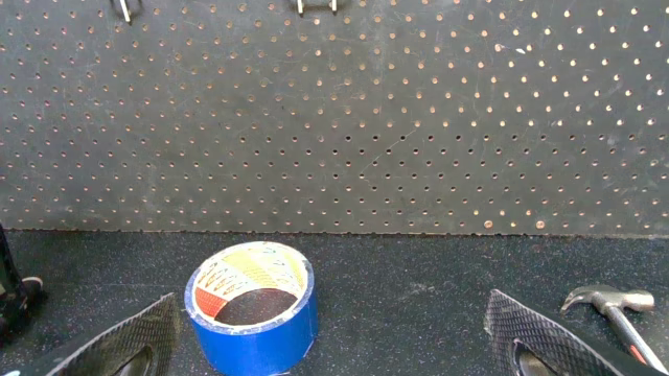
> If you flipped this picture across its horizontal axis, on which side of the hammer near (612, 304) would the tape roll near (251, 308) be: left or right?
left
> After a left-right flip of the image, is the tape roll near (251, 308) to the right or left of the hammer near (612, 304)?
right
